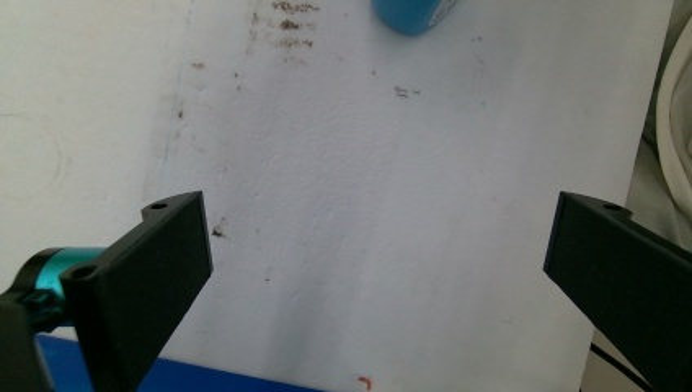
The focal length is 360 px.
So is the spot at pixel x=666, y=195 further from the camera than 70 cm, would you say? no
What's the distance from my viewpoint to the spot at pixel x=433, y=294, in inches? 9.0 in
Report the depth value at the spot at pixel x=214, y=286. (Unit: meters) 0.222 m
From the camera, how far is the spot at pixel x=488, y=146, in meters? 0.227 m
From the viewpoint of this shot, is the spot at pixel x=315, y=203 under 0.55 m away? yes
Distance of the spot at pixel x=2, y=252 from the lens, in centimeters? 21.5 cm
